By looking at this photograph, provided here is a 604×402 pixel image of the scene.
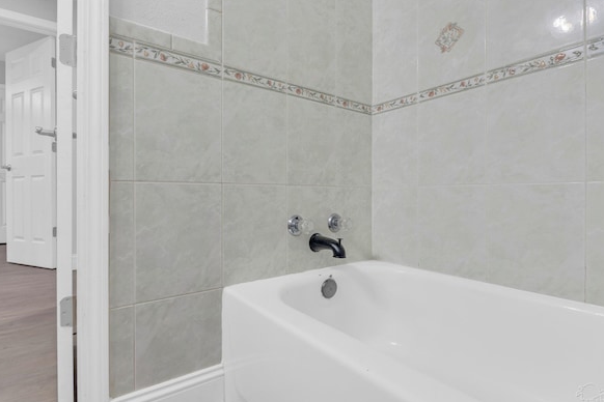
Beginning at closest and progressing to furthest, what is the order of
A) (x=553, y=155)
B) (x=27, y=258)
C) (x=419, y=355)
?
1. (x=553, y=155)
2. (x=419, y=355)
3. (x=27, y=258)

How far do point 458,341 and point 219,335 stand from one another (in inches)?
32.9

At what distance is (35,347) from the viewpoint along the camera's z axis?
1.49m

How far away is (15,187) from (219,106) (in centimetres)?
303

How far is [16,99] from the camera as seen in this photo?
9.78ft

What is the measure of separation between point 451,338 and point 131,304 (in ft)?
3.52

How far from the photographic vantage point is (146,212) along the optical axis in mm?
971

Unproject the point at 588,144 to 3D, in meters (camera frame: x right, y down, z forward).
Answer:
(0.83, -0.16, 0.93)

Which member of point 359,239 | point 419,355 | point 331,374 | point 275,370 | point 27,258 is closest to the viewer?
point 331,374

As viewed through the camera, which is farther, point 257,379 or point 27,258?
point 27,258

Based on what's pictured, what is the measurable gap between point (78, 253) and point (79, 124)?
14.0 inches

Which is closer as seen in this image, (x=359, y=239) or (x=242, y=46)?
(x=242, y=46)

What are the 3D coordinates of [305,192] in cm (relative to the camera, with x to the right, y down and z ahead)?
(2, -4, 134)

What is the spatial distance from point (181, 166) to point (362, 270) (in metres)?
0.86

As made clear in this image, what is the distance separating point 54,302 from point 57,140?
1.62m

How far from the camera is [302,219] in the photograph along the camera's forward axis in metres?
1.31

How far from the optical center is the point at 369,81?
1.57 metres

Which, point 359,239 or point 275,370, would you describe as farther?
point 359,239

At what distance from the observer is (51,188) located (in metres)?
2.63

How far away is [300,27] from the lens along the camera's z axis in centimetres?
131

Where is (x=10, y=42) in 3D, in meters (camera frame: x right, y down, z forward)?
(-3.14, -1.71, 3.45)

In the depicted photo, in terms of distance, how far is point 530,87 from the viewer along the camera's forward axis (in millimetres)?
1045

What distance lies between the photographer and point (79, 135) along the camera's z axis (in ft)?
2.89
